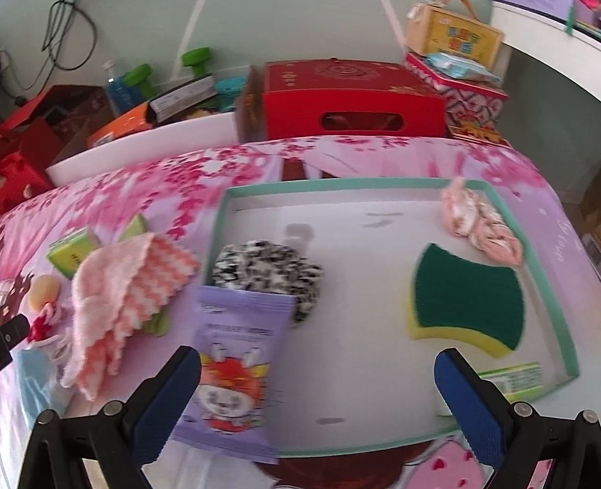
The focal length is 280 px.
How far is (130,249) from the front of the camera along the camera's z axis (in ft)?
0.742

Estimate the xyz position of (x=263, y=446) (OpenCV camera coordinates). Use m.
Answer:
(-0.022, 0.110, 0.124)

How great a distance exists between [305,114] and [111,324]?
1.333 feet

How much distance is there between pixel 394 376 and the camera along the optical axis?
0.575ft

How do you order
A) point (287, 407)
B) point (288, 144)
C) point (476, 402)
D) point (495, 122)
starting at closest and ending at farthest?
point (476, 402) → point (287, 407) → point (288, 144) → point (495, 122)

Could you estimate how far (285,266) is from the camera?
0.191 meters

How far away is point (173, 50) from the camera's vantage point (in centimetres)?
51.5

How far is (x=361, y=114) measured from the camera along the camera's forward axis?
442 millimetres

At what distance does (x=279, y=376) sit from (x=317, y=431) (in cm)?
4.8

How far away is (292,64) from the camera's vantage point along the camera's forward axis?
536 millimetres

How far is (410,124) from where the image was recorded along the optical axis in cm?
45.2

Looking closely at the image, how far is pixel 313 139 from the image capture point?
381mm

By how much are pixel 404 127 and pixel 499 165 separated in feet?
0.609

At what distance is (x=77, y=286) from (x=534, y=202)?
1.770ft

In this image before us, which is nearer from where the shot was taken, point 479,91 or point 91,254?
point 91,254

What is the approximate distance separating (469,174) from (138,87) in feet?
2.317

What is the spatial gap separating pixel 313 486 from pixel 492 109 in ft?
2.377

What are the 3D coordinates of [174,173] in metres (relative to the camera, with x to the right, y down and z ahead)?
(-0.171, -0.098, 0.347)

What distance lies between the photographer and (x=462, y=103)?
0.476 metres

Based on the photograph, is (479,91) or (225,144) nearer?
(225,144)

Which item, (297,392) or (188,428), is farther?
(297,392)

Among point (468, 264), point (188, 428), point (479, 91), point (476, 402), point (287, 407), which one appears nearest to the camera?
point (476, 402)

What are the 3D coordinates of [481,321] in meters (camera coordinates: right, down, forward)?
(0.129, 0.053, 0.165)
